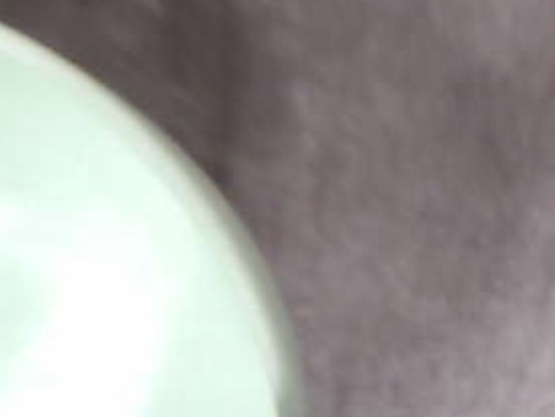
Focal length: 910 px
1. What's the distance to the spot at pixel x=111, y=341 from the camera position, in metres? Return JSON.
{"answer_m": 0.169}
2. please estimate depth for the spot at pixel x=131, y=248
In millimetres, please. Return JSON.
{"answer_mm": 162}
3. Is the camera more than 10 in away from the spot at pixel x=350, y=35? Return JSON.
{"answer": false}
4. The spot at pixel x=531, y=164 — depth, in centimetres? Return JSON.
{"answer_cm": 17.9}
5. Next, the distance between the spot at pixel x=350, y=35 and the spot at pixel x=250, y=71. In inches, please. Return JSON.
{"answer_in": 0.9}
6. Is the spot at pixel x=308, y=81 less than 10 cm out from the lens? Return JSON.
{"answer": false}
